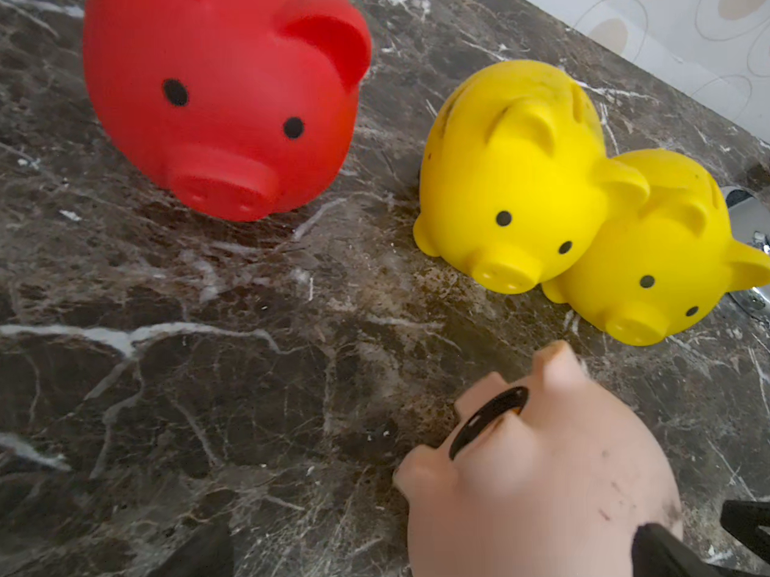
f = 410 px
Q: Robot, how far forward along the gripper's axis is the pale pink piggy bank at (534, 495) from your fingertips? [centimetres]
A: Around 3.3cm
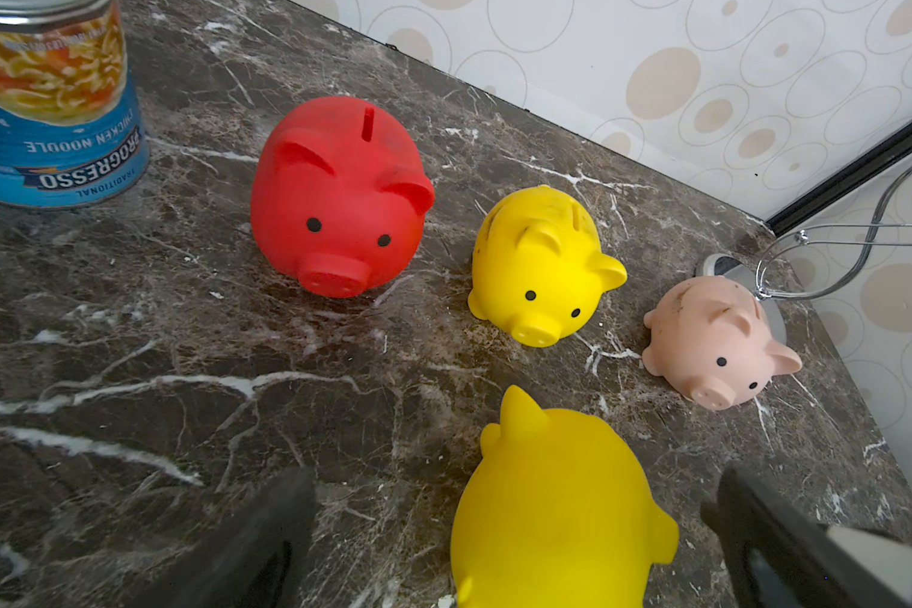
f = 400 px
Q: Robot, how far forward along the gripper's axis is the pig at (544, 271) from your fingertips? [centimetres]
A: Around 17.6cm
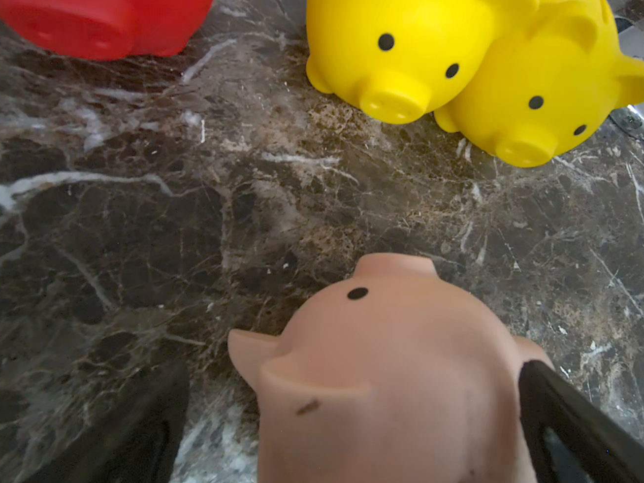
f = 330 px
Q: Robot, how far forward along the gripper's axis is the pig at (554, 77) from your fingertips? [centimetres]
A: Around 12.3cm
